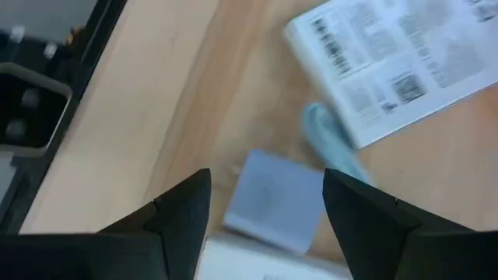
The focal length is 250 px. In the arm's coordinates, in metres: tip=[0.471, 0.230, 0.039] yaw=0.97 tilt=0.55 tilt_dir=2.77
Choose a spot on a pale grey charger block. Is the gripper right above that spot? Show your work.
Pale grey charger block: pixel (274, 200)
Spot straight below the gripper: (273, 183)
Offset right in the image ≈ 0.000 m
Offset up in the image ≈ -0.007 m
Image right, in the arm's axes = (cos(yaw), sin(yaw)) = (cos(0.97), sin(0.97)) = (0.565, 0.825)
Image up, in the arm's axes = (-sin(yaw), cos(yaw)) = (-0.825, 0.565)
Move = offset right × image right + offset up × image up = 0.000 × (0.565, 0.825) + (-0.007) × (-0.825, 0.565) = (0.006, -0.004) m
Goal = tip + move = (0.471, 0.230) + (0.006, -0.004) = (0.477, 0.226) m
Length of the move = √(0.006² + (-0.004)²) = 0.007 m
Lined up (within 0.02 m)? 0.007 < 0.02, so yes
